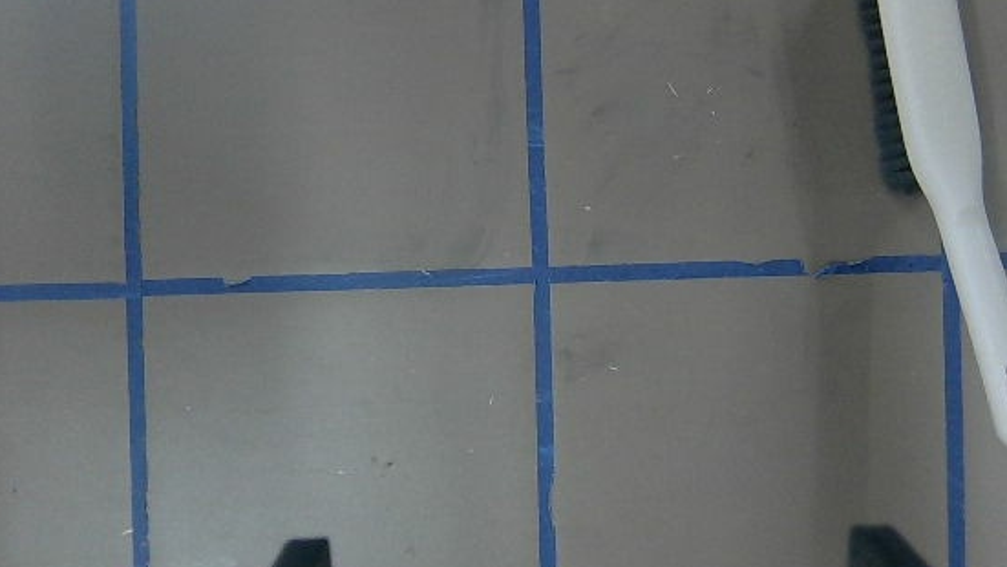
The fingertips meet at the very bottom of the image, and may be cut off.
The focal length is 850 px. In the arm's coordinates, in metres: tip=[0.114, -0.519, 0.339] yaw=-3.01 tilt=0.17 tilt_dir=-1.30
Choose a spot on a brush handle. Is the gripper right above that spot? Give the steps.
Brush handle: pixel (1006, 363)
Spot straight below the gripper: (562, 382)
Error right in the image ≈ 0.213 m
Error up in the image ≈ 0.013 m
Image right, in the arm's axes = (cos(yaw), sin(yaw)) = (cos(-3.01), sin(-3.01)) = (-0.991, -0.131)
Image up, in the arm's axes = (-sin(yaw), cos(yaw)) = (0.131, -0.991)
Move = error right × image right + error up × image up = 0.213 × (-0.991, -0.131) + 0.013 × (0.131, -0.991) = (-0.209, -0.041) m
Goal = tip + move = (0.114, -0.519) + (-0.209, -0.041) = (-0.095, -0.560) m
Distance to move = √((-0.209)² + (-0.041)²) = 0.213 m
Lined up (within 0.02 m)? 0.213 ≥ 0.02, so no
